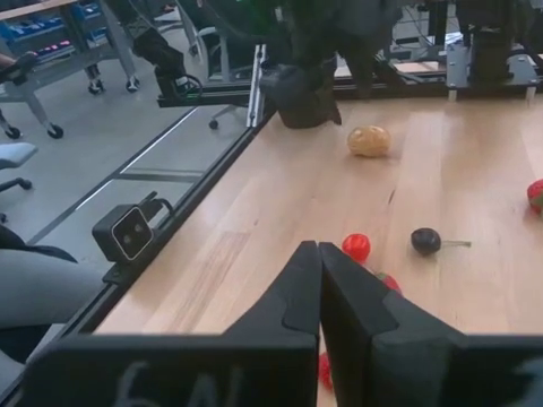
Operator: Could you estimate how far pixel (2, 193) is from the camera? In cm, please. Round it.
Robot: 307 cm
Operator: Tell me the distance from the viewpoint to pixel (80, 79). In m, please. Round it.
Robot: 5.66 m
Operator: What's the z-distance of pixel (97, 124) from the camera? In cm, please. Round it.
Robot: 413 cm
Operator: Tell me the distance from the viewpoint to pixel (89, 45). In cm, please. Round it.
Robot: 496 cm
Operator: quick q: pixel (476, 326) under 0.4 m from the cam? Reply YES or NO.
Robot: YES
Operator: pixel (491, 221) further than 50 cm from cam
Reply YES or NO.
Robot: NO
